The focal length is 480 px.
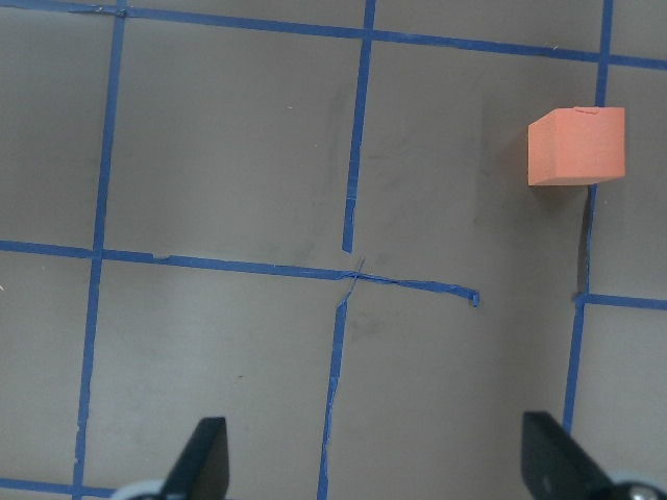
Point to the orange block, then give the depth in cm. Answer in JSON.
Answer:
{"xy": [576, 147], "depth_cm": 41.7}

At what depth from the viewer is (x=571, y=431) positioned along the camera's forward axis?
484 millimetres

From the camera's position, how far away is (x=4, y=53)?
46.7 cm

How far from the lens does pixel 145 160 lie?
1.547 ft

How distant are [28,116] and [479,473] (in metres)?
0.569

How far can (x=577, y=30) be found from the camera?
0.472 m

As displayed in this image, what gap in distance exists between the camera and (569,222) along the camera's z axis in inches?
18.83

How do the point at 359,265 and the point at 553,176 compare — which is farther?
the point at 359,265

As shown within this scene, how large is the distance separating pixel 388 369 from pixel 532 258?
180 mm

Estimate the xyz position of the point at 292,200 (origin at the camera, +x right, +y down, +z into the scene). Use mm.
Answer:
(-42, -50, 474)

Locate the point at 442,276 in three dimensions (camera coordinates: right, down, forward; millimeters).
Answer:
(106, 25, 478)

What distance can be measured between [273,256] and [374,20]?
9.86 inches

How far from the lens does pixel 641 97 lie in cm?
47.5

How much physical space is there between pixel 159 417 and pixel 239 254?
0.591ft

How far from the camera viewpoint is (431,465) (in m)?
0.484

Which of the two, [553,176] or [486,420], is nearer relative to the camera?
[553,176]

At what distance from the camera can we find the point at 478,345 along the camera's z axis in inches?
18.92
